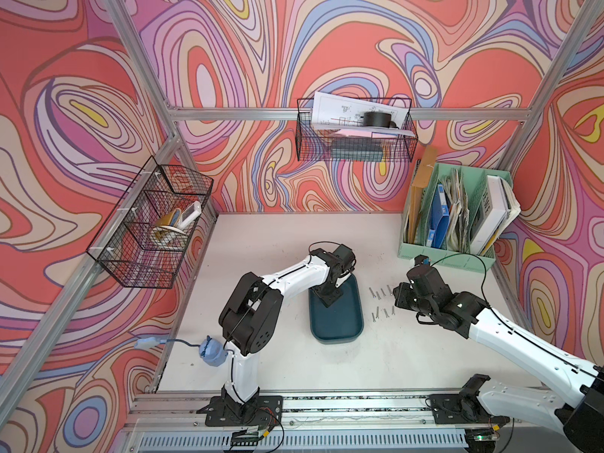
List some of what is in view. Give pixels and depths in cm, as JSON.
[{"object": "green file organizer", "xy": [438, 227], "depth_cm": 95.6}, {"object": "stack of magazines", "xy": [459, 240], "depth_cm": 99.8}, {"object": "aluminium base rail", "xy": [386, 422], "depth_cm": 74.0}, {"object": "white book", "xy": [496, 207], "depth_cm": 87.3}, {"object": "brown folder", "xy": [425, 165], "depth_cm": 89.4}, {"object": "blue folder", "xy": [441, 214], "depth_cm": 91.9}]
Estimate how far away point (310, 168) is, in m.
1.098
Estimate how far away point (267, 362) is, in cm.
83.6
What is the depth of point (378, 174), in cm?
113.1
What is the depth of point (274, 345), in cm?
86.2
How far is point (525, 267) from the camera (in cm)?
96.9
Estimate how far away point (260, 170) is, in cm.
110.1
